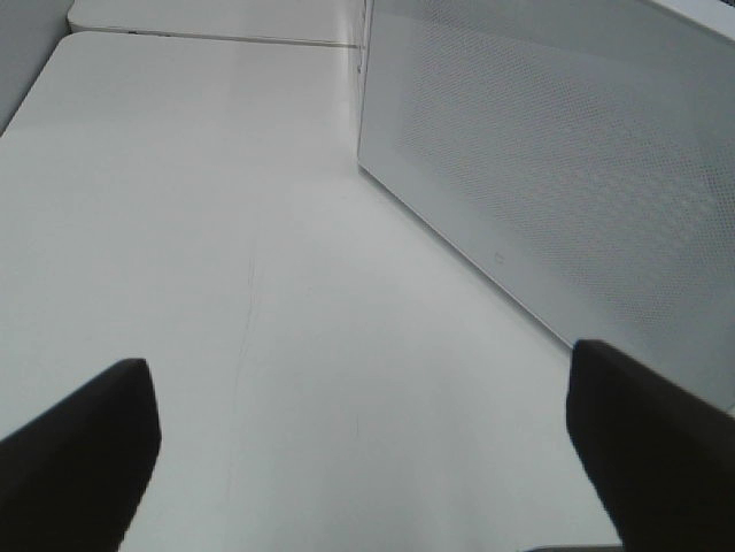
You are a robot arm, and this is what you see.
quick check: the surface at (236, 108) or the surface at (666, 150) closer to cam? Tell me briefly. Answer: The surface at (666, 150) is closer to the camera.
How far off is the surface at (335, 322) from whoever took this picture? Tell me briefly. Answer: Its depth is about 42.9 centimetres.
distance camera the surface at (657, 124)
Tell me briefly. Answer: Roughly 29.8 centimetres.
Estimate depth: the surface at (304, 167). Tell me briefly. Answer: It's 54.2 centimetres away.
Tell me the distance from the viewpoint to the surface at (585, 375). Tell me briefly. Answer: I'd estimate 11.3 centimetres.
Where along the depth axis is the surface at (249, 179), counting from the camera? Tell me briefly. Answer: It's 52.6 centimetres away.
